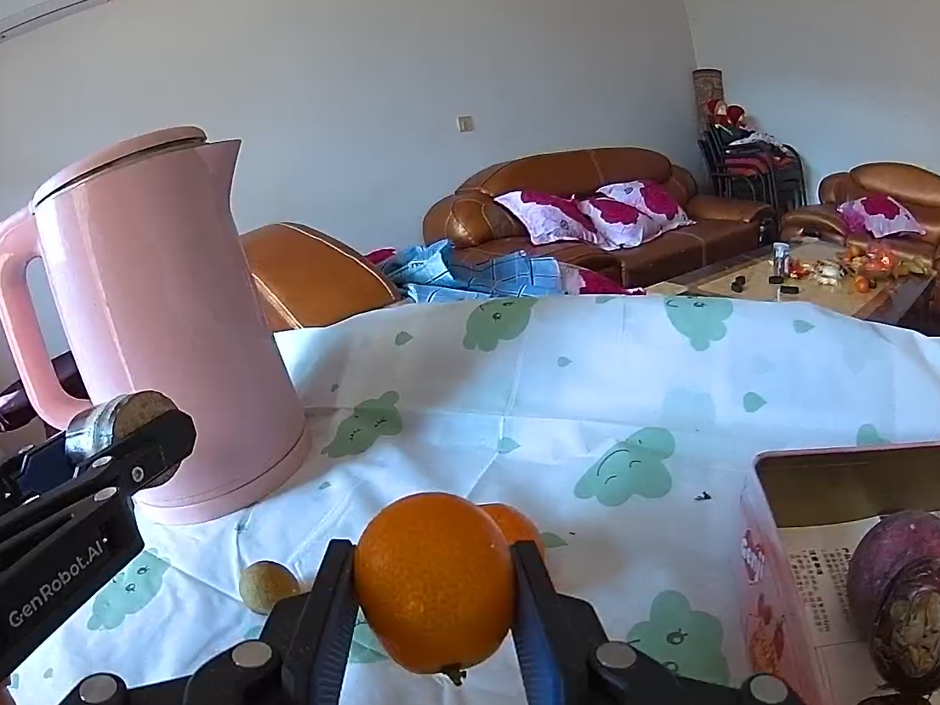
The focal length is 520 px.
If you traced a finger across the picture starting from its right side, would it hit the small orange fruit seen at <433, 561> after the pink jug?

no

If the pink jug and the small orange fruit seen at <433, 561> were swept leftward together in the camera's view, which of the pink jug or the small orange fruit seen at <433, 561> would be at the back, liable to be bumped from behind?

the small orange fruit

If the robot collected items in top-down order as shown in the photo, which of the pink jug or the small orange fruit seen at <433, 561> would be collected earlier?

the pink jug

